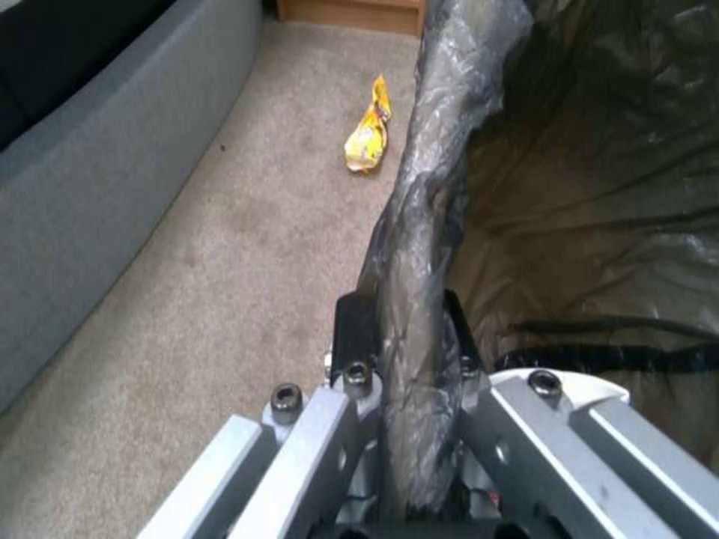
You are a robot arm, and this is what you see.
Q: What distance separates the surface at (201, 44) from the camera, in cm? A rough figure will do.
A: ~63 centimetres
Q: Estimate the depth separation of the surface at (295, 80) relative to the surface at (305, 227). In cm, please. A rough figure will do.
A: ~21 centimetres
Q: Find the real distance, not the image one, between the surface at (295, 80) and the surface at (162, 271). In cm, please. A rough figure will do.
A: ~45 centimetres
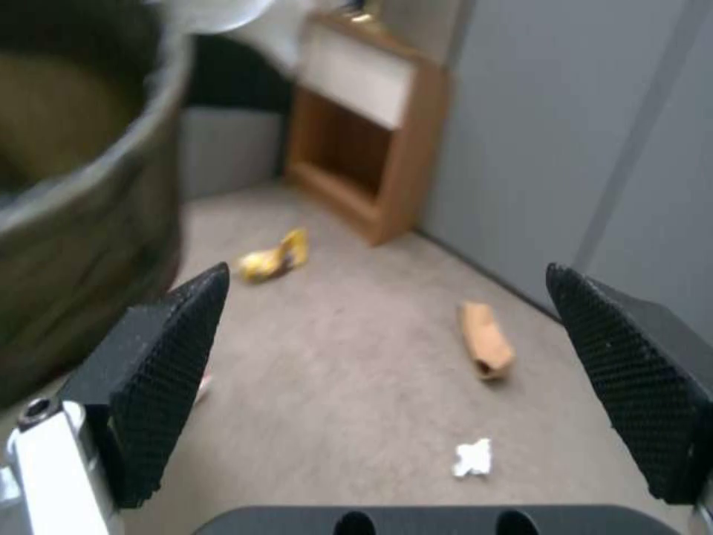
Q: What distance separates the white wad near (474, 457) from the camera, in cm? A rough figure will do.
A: ~57 centimetres
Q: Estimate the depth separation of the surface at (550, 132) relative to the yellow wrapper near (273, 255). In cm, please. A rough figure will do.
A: ~25 centimetres
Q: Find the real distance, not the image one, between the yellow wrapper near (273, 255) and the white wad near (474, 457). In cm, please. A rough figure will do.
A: ~51 centimetres
